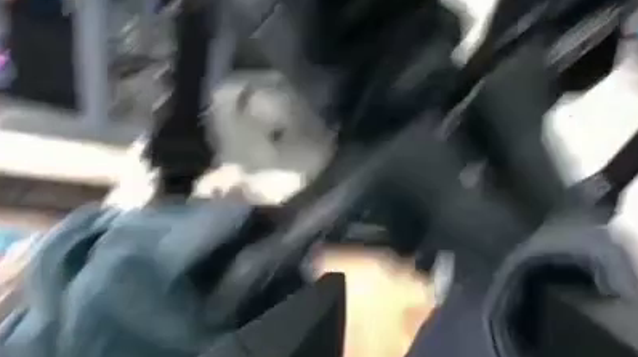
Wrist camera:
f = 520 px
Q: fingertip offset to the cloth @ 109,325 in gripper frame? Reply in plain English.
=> To land the fingertips on the cloth @ 109,325, translate the gripper 242mm to the left, 182mm down and 263mm forward.
